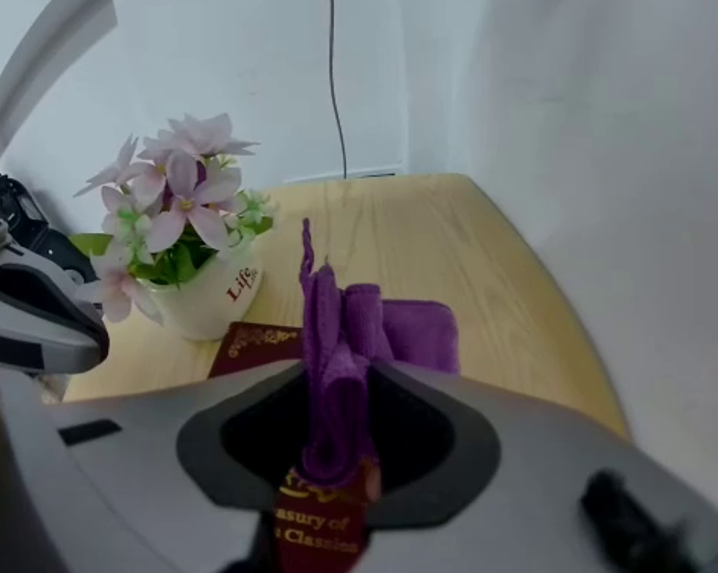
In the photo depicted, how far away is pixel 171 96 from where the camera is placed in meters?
0.34

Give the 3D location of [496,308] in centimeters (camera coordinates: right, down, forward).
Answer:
(14.4, 2.7, 23.0)

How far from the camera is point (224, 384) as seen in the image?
7.5cm

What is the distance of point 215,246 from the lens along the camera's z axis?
0.466 ft

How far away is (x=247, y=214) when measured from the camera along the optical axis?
15.8 cm

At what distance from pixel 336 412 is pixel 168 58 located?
2.451 ft

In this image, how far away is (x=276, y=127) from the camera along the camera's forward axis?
0.44 metres

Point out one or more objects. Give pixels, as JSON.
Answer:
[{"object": "white wall", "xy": [537, 40]}]

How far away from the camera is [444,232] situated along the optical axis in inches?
12.17

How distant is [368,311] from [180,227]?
0.420 feet

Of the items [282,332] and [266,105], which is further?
[266,105]

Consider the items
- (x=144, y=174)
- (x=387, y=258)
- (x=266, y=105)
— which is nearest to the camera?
(x=144, y=174)

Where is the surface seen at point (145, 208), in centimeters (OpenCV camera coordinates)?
(-13.1, -4.3, 10.2)

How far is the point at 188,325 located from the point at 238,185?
0.15 m

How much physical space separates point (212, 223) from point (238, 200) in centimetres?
3.0

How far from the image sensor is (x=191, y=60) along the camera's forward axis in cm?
28.9

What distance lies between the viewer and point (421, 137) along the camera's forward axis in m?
0.46

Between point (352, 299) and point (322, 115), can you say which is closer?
point (352, 299)
